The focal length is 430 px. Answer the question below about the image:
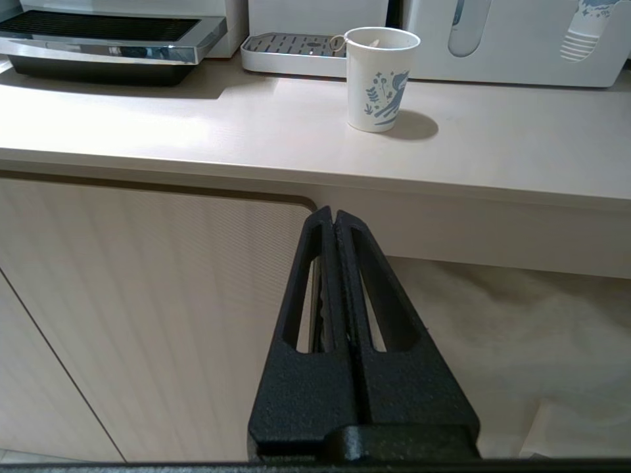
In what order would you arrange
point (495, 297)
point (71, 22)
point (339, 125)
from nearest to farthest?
point (339, 125)
point (71, 22)
point (495, 297)

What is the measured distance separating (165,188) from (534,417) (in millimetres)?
694

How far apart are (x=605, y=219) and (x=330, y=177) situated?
256 mm

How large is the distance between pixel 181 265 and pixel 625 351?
669 mm

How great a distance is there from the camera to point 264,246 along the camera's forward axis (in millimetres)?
457

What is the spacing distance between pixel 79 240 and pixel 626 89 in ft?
2.345

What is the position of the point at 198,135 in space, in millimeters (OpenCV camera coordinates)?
(-122, -105, 438)

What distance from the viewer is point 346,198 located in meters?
0.418

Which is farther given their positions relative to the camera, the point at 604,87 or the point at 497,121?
the point at 604,87

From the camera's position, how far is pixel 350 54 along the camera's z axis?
1.363ft

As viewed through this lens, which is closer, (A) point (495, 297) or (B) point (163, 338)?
(B) point (163, 338)

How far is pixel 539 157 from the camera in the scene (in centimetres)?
43.5

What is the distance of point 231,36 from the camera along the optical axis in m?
0.580

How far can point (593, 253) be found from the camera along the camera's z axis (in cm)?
43.4

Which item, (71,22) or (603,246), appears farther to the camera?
(71,22)

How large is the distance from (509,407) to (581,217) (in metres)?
0.459

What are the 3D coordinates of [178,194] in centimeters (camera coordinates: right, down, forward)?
(-13.7, -4.2, 42.0)

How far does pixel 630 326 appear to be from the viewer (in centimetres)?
66.2

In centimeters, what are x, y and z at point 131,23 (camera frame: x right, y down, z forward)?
(-23.6, -27.2, 53.8)

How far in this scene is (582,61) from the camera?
552 mm

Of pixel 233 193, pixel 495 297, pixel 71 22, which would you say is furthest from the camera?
pixel 495 297

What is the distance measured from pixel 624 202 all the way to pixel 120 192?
47.2 centimetres

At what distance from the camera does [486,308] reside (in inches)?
27.49
